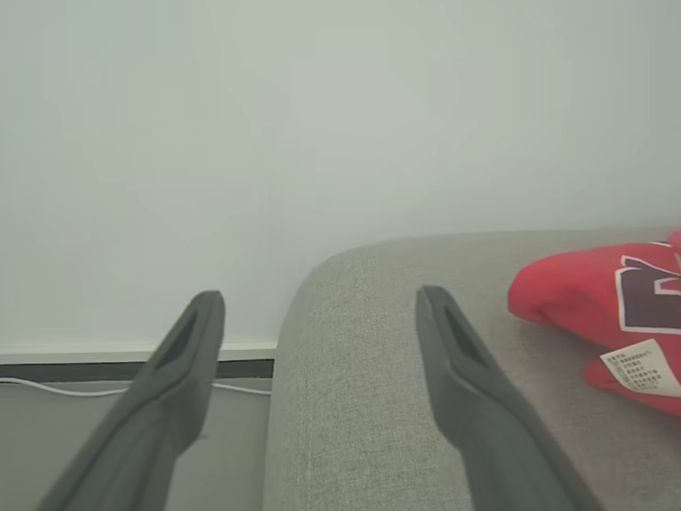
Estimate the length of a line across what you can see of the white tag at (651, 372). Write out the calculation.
Real size ≈ 2.1 cm
Edges: (627, 388), (667, 362)
Apparent size = √((667 - 627)² + (388 - 362)²) = 48 px
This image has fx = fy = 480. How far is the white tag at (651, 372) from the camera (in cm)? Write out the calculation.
Depth = focal length · real size / apparent size = 480 · 2.1 / 48 = 21.0 cm
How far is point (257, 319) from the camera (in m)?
0.737
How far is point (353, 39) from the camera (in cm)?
49.5
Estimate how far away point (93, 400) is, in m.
0.770
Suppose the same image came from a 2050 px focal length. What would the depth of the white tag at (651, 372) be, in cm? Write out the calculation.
Depth = focal length · real size / apparent size = 2050 · 2.1 / 48 = 89.7 cm
